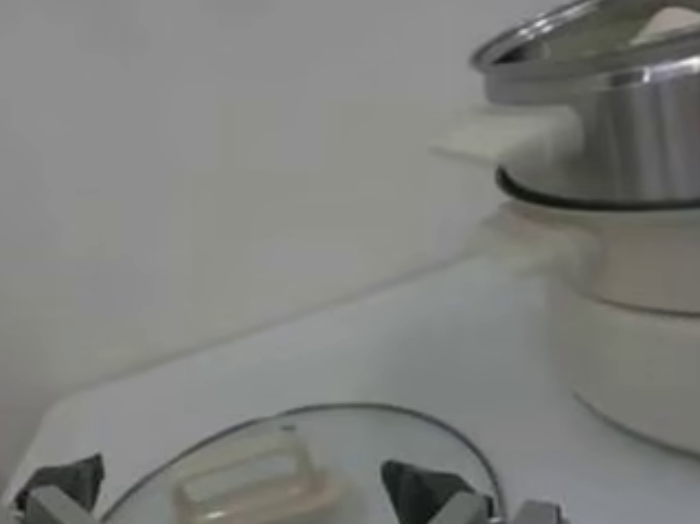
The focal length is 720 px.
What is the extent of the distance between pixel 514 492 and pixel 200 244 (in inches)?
16.01

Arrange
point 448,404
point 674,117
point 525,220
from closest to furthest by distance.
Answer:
point 674,117 < point 525,220 < point 448,404

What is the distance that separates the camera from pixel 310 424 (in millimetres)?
547

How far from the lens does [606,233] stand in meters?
0.378

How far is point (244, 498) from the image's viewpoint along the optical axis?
1.325ft

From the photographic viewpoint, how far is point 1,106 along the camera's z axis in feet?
2.129

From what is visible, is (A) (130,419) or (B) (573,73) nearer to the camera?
(B) (573,73)

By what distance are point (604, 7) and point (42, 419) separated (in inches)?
25.77

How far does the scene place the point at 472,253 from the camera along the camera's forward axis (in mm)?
749

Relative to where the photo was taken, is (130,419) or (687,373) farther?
(130,419)

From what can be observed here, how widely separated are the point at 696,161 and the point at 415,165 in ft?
1.303

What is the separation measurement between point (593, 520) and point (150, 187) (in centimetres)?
48.4

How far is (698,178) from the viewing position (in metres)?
0.336

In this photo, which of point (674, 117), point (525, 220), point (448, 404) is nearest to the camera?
point (674, 117)

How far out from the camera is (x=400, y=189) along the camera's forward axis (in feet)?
2.375

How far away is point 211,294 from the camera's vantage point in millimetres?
734

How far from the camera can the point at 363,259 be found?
0.742m

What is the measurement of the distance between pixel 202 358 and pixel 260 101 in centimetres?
25.9

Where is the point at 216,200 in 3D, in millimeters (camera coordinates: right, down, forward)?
(-133, -60, 705)

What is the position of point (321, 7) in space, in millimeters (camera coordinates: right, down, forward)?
(-28, -227, 662)

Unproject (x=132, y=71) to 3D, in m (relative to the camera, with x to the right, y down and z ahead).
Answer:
(-0.203, -0.178, 0.657)

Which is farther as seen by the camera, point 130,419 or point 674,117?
point 130,419

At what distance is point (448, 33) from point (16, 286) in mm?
488
